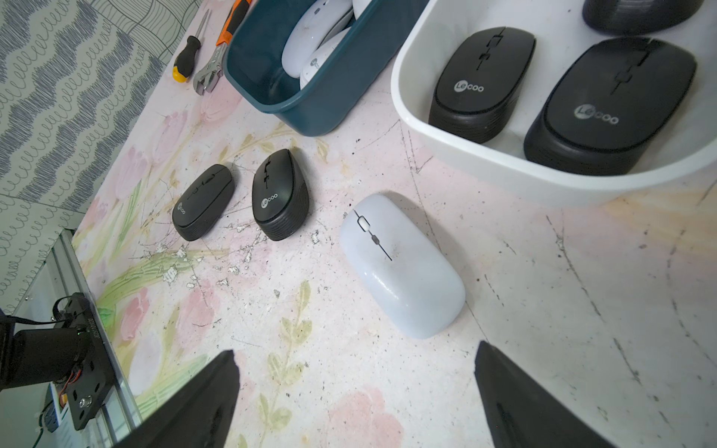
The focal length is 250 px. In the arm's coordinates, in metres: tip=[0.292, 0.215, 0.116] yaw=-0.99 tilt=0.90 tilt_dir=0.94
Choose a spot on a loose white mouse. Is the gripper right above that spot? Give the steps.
Loose white mouse: at (404, 267)
Where the gripper would land: (412, 342)
Offset right in the image ≈ 0.003 m
Offset up in the image ≈ 0.047 m
Image right, in the arm's axes = (cos(yaw), sin(yaw)) = (cos(-0.99), sin(-0.99)) = (0.549, -0.836)
Image up, in the arm's axes = (-sin(yaw), cos(yaw)) = (0.836, 0.549)
Move = offset right × image right + offset up × image up = 0.003 × (0.549, -0.836) + 0.047 × (0.836, 0.549) = (0.041, 0.023) m
Goal = tip + move = (0.292, 0.215) + (0.041, 0.023) = (0.333, 0.238) m
Distance to move = √(0.041² + 0.023²) = 0.047 m
Lined up (within 0.02 m)? 0.047 ≥ 0.02, so no
